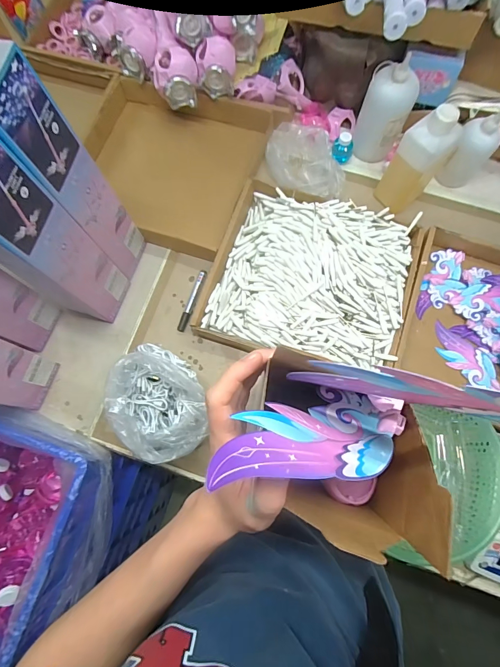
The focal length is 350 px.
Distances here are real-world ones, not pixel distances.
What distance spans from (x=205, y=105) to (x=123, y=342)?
0.58 meters

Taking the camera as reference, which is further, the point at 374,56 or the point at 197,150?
the point at 197,150

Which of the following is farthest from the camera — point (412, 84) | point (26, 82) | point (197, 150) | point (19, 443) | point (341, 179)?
point (197, 150)

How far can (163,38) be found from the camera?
763 mm

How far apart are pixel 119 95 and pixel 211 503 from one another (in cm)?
95.0

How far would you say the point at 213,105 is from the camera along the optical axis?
0.82 m

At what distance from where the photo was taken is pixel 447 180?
78.8 centimetres

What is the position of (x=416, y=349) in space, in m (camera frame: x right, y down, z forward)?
(0.327, 0.031, 0.691)

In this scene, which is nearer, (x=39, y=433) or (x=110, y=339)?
(x=39, y=433)

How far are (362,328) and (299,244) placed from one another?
0.667 ft

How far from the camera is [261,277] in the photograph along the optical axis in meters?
0.70

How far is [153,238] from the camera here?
0.76 m

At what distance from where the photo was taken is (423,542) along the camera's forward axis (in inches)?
8.69

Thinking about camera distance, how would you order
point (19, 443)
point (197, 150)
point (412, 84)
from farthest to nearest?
point (197, 150) > point (412, 84) > point (19, 443)

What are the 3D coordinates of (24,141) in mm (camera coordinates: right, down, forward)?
(-265, -225, 413)

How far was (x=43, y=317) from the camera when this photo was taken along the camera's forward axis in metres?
0.70

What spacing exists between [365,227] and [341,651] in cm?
63.9

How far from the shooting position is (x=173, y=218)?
30.68 inches

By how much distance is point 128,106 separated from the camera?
87.1 cm

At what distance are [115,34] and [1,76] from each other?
0.64 meters

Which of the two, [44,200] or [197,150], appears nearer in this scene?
[44,200]

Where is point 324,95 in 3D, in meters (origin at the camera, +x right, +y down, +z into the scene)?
(0.171, -0.543, 0.806)

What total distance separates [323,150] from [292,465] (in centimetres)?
77.4
